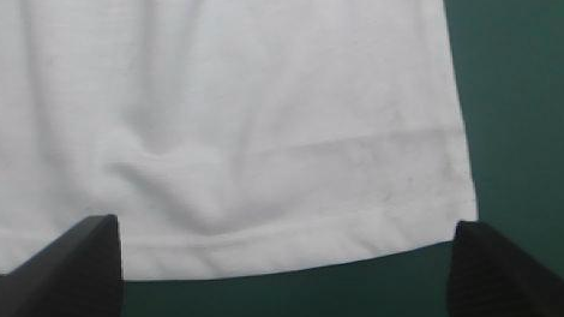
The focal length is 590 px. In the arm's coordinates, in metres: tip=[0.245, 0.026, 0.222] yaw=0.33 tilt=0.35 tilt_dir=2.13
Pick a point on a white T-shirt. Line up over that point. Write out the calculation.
White T-shirt: at (183, 39)
Spot straight below the gripper: (307, 171)
Error right in the picture ≈ -0.055 m
Error up in the picture ≈ 0.057 m
Picture right, in the arm's axes = (cos(yaw), sin(yaw)) = (cos(0.33), sin(0.33)) = (0.946, 0.324)
Picture up, in the arm's axes = (-sin(yaw), cos(yaw)) = (-0.324, 0.946)
Move = error right × picture right + error up × picture up = -0.055 × (0.946, 0.324) + 0.057 × (-0.324, 0.946) = (-0.070, 0.036) m
Goal = tip + move = (0.245, 0.026) + (-0.070, 0.036) = (0.175, 0.062) m
Length of the move = √((-0.070)² + 0.036²) = 0.079 m
Lined up to begin with (within 0.02 m)? 0.079 ≥ 0.02, so no
